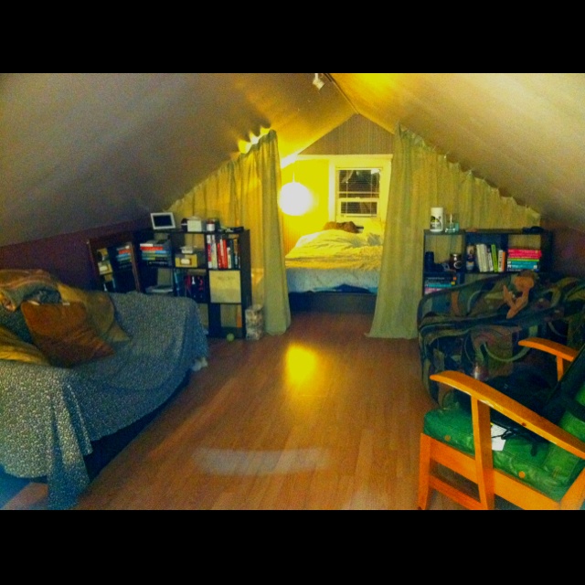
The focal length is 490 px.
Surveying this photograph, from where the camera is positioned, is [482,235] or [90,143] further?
[482,235]

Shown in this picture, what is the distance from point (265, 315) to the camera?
4938mm

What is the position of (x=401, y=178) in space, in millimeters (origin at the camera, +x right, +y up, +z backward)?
(1006, 1048, -4523)

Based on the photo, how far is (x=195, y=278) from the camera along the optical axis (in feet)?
16.1

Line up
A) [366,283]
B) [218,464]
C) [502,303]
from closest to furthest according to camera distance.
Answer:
[218,464] < [502,303] < [366,283]

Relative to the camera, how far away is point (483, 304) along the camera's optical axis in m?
3.75

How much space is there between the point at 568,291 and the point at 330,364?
6.02 feet

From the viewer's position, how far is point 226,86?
311 cm

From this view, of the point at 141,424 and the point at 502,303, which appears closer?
the point at 141,424

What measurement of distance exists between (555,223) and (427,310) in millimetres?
1293

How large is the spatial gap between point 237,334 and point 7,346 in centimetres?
253

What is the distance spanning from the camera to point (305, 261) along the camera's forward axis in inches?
225

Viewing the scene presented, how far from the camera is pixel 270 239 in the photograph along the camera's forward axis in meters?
4.79

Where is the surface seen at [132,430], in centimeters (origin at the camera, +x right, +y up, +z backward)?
(-95, -82, -290)

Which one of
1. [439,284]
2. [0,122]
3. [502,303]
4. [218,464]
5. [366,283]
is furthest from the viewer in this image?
[366,283]

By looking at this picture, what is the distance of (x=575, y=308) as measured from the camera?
2.96 metres

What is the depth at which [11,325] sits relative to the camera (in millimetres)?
2795

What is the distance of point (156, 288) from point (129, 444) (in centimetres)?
218

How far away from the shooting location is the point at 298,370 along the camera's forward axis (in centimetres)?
398

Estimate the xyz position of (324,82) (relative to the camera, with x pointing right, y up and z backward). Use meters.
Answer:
(0.25, 1.65, -3.87)

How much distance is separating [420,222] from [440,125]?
4.19 ft

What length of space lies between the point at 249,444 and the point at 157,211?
115 inches

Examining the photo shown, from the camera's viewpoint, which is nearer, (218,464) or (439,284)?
(218,464)
